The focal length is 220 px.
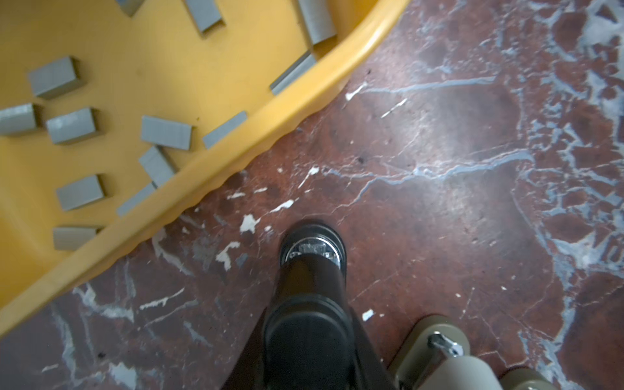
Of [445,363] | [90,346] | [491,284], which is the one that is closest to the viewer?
[445,363]

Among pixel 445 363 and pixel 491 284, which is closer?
pixel 445 363

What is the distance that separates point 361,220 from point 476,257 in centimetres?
6.4

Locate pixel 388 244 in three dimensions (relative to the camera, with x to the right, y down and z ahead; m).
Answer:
(0.042, 0.026, 0.120)

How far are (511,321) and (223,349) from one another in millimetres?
163

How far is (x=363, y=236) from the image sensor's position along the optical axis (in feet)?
0.396

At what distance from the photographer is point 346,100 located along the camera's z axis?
0.381 ft

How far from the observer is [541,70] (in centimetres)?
10.8

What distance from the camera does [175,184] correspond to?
57mm

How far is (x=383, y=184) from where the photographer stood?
0.386 ft

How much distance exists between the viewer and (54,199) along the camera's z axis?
12.8 cm

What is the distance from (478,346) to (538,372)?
33 millimetres

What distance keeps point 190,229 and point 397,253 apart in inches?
4.67

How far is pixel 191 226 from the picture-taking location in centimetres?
12.8

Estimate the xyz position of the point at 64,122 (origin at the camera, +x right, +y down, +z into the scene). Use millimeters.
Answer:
(-135, -37, 119)

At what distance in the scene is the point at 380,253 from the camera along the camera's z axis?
121mm

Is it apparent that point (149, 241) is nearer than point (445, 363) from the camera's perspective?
No

